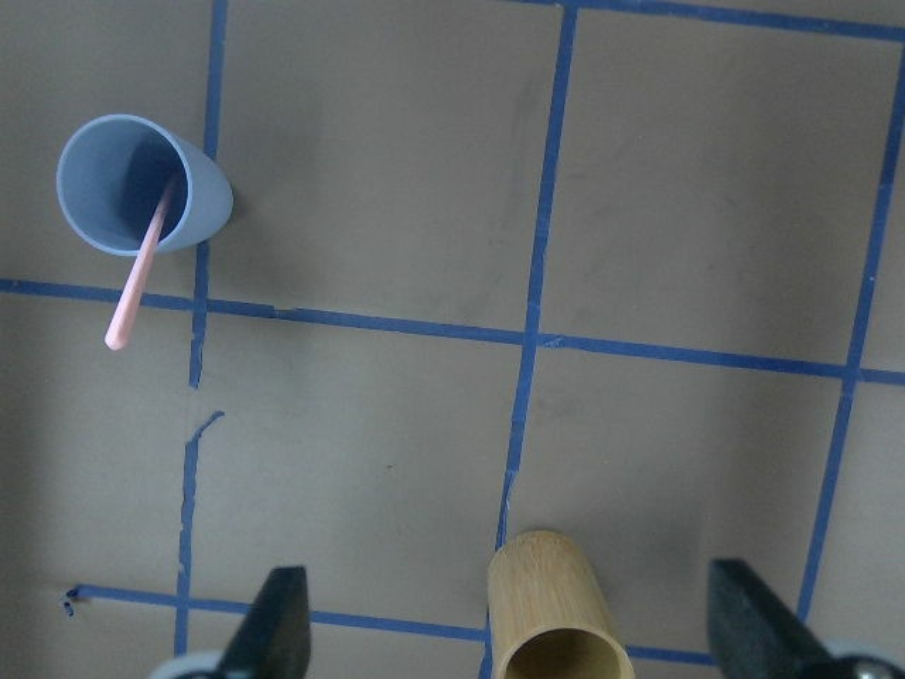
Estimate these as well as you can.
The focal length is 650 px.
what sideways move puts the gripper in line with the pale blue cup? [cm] left by 23.0 centimetres
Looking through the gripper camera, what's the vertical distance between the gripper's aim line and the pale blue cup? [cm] up by 14.7 centimetres
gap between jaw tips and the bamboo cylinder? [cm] 24.7 centimetres
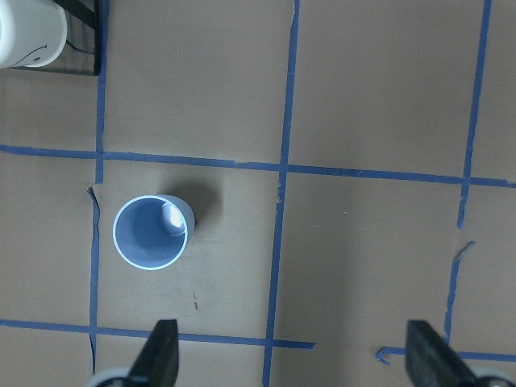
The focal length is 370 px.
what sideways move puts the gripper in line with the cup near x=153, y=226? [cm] left by 15.2 centimetres
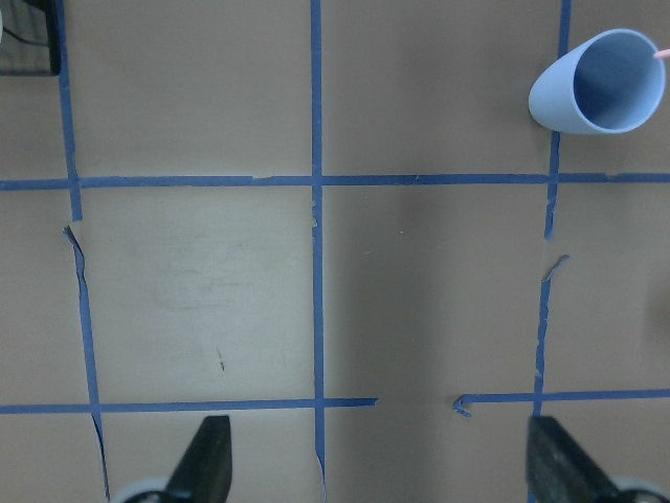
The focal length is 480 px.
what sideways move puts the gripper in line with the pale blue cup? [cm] right by 23.5 centimetres
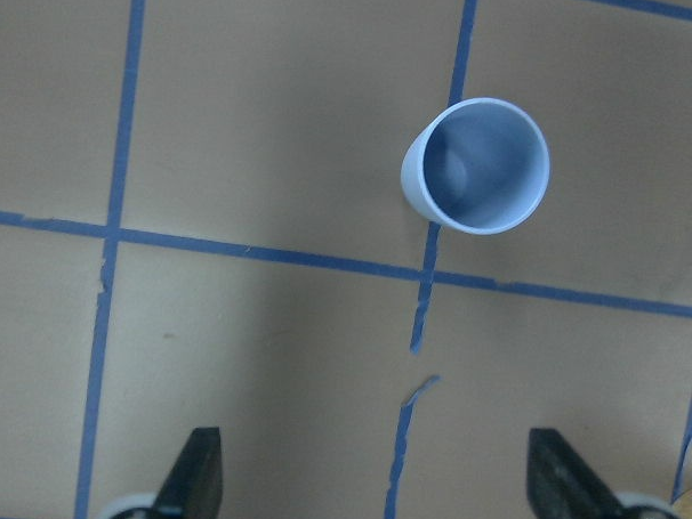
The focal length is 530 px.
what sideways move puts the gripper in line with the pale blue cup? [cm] right by 10.2 centimetres
